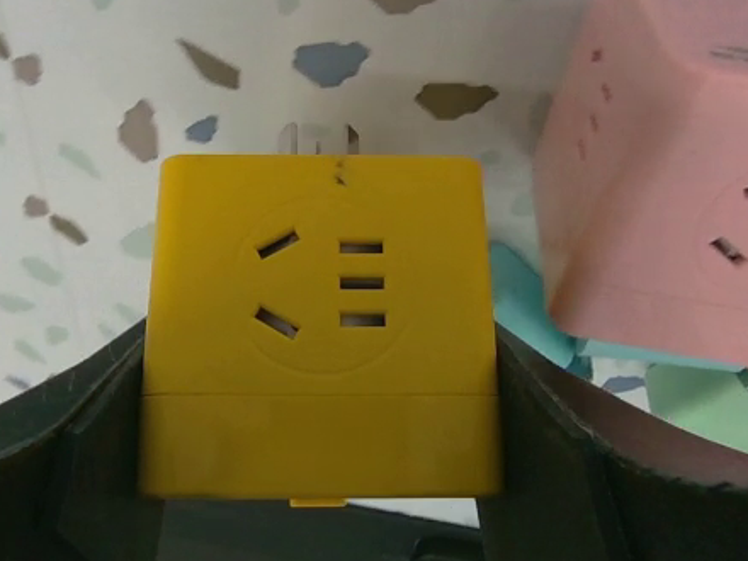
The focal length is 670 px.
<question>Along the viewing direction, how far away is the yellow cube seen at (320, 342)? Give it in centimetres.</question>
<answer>About 10.8 centimetres.</answer>
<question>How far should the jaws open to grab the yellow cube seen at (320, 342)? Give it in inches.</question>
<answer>It's about 2.2 inches across.</answer>
